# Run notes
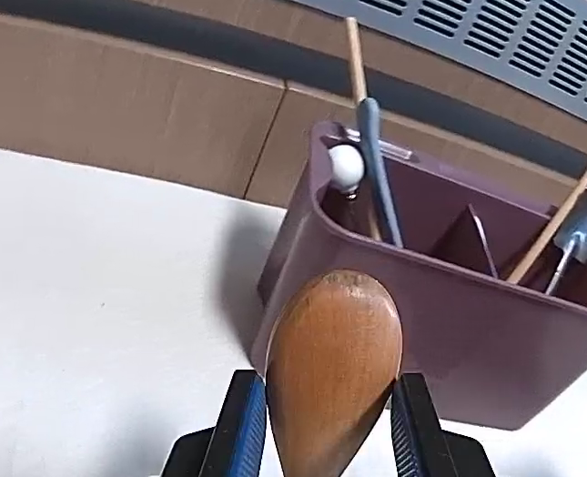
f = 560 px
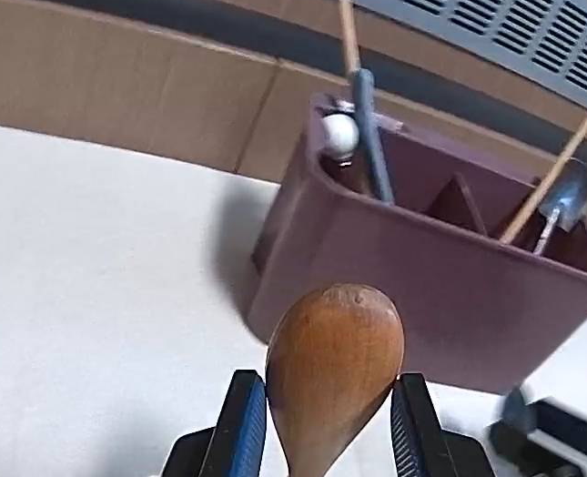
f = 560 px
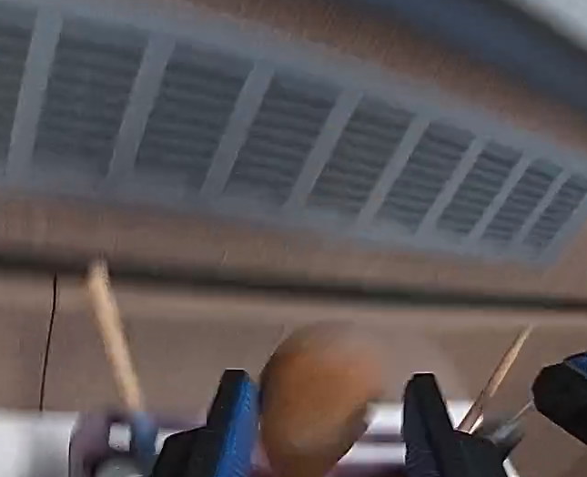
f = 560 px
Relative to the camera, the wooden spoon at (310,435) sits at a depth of 5 in.
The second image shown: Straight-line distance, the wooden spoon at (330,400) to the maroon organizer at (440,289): 6 in.
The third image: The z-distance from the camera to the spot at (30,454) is 10 in.
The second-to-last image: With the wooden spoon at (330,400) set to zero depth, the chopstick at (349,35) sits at 6 in.
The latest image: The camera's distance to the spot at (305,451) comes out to 5 in.
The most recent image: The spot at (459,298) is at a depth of 13 in.
